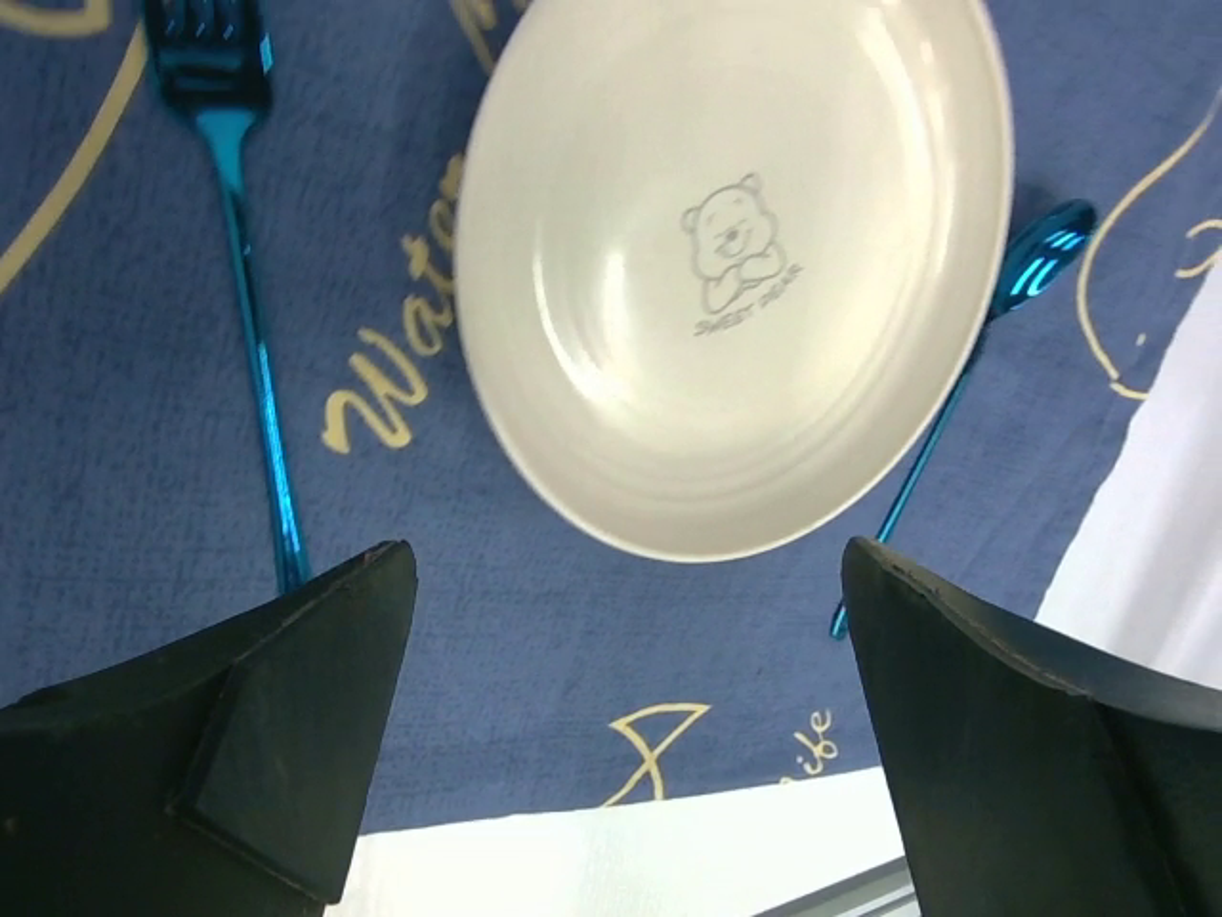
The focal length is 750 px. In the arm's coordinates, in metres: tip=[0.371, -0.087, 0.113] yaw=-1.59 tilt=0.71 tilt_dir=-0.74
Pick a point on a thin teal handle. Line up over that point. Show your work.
Thin teal handle: pixel (222, 125)
Going straight down, the gripper lands at: (512, 458)
Offset right in the image ≈ -0.055 m
Offset up in the image ≈ 0.083 m
Image right, in the arm's axes = (cos(yaw), sin(yaw)) = (cos(-1.59), sin(-1.59)) = (-0.019, -1.000)
Image up, in the arm's axes = (-sin(yaw), cos(yaw)) = (1.000, -0.019)
Move = offset right × image right + offset up × image up = -0.055 × (-0.019, -1.000) + 0.083 × (1.000, -0.019) = (0.084, 0.053) m
Goal = tip + move = (0.371, -0.087) + (0.084, 0.053) = (0.455, -0.034) m
Distance to move = √(0.084² + 0.053²) = 0.099 m
Lined up to begin with (within 0.02 m)? 0.099 ≥ 0.02, so no
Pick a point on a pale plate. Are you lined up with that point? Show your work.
Pale plate: pixel (736, 205)
Going straight down, the gripper lands at: (512, 458)
Offset right in the image ≈ 0.085 m
Offset up in the image ≈ 0.062 m
Image right, in the arm's axes = (cos(yaw), sin(yaw)) = (cos(-1.59), sin(-1.59)) = (-0.019, -1.000)
Image up, in the arm's axes = (-sin(yaw), cos(yaw)) = (1.000, -0.019)
Move = offset right × image right + offset up × image up = 0.085 × (-0.019, -1.000) + 0.062 × (1.000, -0.019) = (0.060, -0.086) m
Goal = tip + move = (0.371, -0.087) + (0.060, -0.086) = (0.431, -0.173) m
Distance to move = √(0.060² + (-0.086)²) = 0.105 m
Lined up (within 0.02 m)? 0.105 ≥ 0.02, so no
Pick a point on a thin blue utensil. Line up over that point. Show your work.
Thin blue utensil: pixel (210, 46)
Going straight down, the gripper lands at: (512, 458)
Offset right in the image ≈ -0.054 m
Offset up in the image ≈ 0.099 m
Image right, in the arm's axes = (cos(yaw), sin(yaw)) = (cos(-1.59), sin(-1.59)) = (-0.019, -1.000)
Image up, in the arm's axes = (-sin(yaw), cos(yaw)) = (1.000, -0.019)
Move = offset right × image right + offset up × image up = -0.054 × (-0.019, -1.000) + 0.099 × (1.000, -0.019) = (0.100, 0.052) m
Goal = tip + move = (0.371, -0.087) + (0.100, 0.052) = (0.471, -0.035) m
Distance to move = √(0.100² + 0.052²) = 0.113 m
Lined up to begin with (within 0.02 m)? 0.113 ≥ 0.02, so no
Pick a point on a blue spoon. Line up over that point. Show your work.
Blue spoon: pixel (1051, 243)
Going straight down, the gripper lands at: (512, 458)
Offset right in the image ≈ 0.226 m
Offset up in the image ≈ 0.044 m
Image right, in the arm's axes = (cos(yaw), sin(yaw)) = (cos(-1.59), sin(-1.59)) = (-0.019, -1.000)
Image up, in the arm's axes = (-sin(yaw), cos(yaw)) = (1.000, -0.019)
Move = offset right × image right + offset up × image up = 0.226 × (-0.019, -1.000) + 0.044 × (1.000, -0.019) = (0.040, -0.227) m
Goal = tip + move = (0.371, -0.087) + (0.040, -0.227) = (0.411, -0.314) m
Distance to move = √(0.040² + (-0.227)²) = 0.230 m
Lined up to begin with (within 0.02 m)? 0.230 ≥ 0.02, so no
